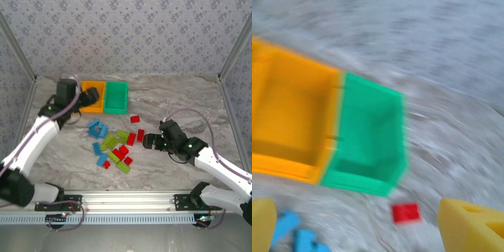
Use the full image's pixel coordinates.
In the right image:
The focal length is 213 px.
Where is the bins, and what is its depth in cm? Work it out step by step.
Pixel: (286, 162)
Edges: (274, 175), (298, 55)
Apparent size = √((298 - 274)² + (175 - 55)²) = 122 px
Physical size ≈ 18.1 cm
Depth = focal length · physical size / apparent size = 213 · 18.1 / 122 = 31.6 cm
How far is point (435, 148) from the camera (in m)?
0.489
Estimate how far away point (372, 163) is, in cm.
39.7
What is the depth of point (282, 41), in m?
0.424
